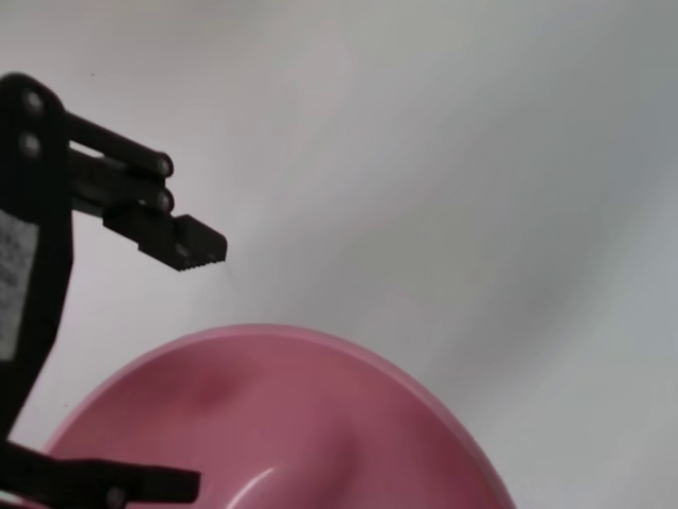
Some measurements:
<question>What is the distance between the camera and point (x=461, y=25)?</question>
<answer>15.8 centimetres</answer>
<question>distance camera point (x=119, y=112)</question>
<answer>18.0 centimetres</answer>
<question>Tell me the distance from the viewpoint to point (x=406, y=137).</question>
<answer>15.9 centimetres</answer>
<question>How far is point (x=549, y=69) from me, looking through this camera?</question>
<answer>15.4 centimetres</answer>
<question>is point (x=242, y=142) further away than 10 centimetres from cam
(Y/N)</question>
<answer>Y</answer>
<question>I'm wondering how far point (x=406, y=137) is from point (x=242, y=142).</question>
<answer>4.2 centimetres</answer>
<question>Work out how far point (x=320, y=51) is from the camera's viewpoint.</question>
<answer>16.5 centimetres</answer>
